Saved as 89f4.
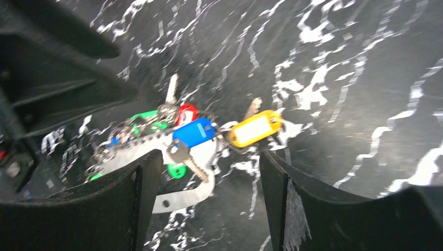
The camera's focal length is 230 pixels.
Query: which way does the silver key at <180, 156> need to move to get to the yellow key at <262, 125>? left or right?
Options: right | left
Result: right
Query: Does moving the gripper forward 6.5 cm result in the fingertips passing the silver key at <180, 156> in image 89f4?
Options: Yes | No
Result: Yes
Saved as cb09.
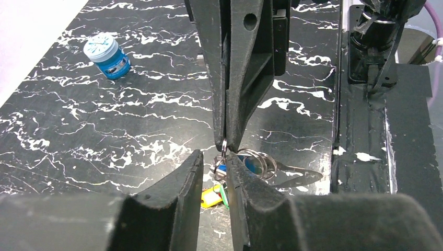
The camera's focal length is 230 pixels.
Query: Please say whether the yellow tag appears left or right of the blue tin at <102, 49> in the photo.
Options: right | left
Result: right
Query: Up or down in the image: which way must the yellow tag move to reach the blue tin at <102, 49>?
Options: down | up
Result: up
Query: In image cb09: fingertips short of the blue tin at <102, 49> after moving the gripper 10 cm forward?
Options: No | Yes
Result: Yes
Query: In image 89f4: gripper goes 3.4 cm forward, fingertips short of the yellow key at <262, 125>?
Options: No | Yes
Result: Yes
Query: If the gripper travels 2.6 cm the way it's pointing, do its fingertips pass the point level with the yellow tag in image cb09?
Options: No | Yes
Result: No
